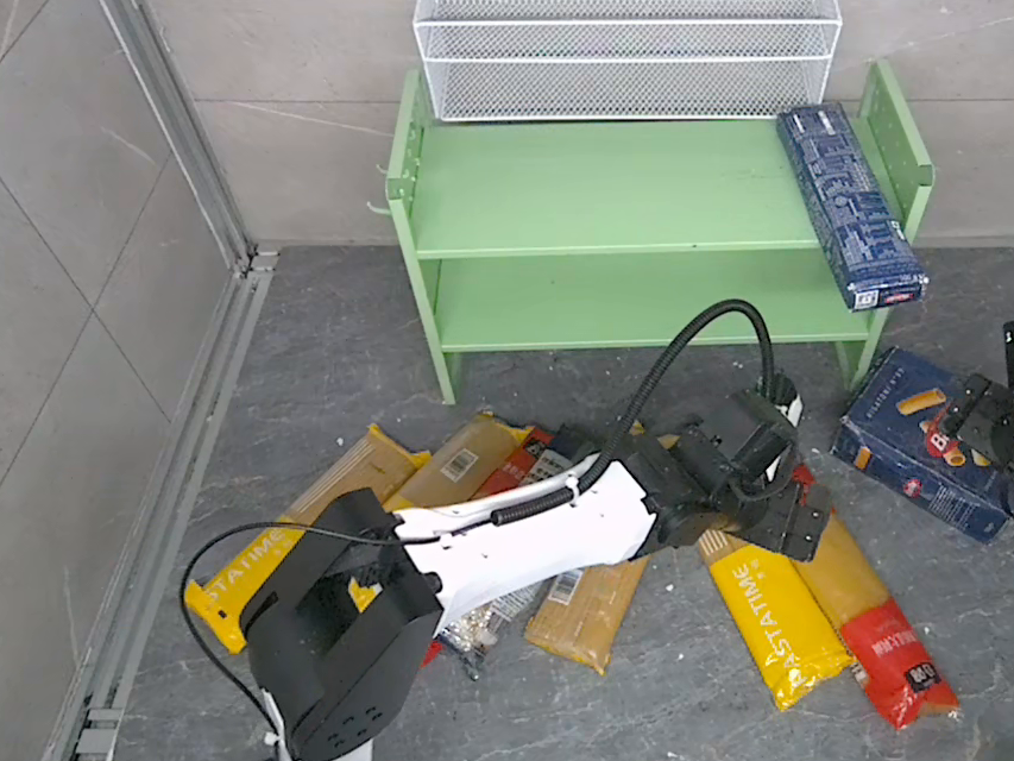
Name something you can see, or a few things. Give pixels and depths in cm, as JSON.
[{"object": "white wire mesh basket", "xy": [483, 56], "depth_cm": 101.9}]
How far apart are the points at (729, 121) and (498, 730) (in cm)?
66.8
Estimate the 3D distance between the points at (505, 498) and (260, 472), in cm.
57.6
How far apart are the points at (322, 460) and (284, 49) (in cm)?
48.8
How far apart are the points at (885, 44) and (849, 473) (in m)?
0.506
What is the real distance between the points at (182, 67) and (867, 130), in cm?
81.6
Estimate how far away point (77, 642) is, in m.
0.912
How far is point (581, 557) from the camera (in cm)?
57.5
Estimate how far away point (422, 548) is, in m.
0.488
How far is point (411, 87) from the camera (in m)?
0.876
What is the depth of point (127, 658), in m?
0.887
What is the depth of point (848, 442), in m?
0.980
